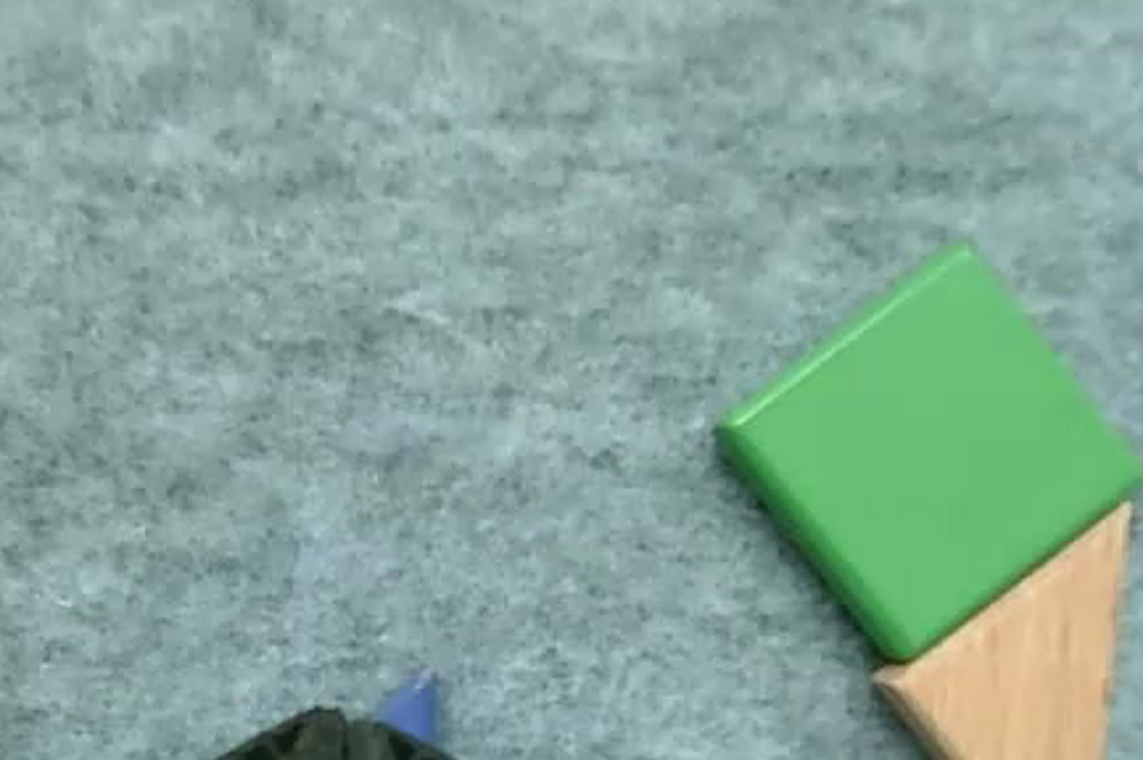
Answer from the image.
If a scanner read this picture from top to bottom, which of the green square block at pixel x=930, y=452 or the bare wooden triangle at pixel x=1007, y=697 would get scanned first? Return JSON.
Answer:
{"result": "the green square block"}
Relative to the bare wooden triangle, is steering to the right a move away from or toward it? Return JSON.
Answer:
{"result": "toward"}
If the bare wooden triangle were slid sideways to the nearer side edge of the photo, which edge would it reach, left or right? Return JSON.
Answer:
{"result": "right"}
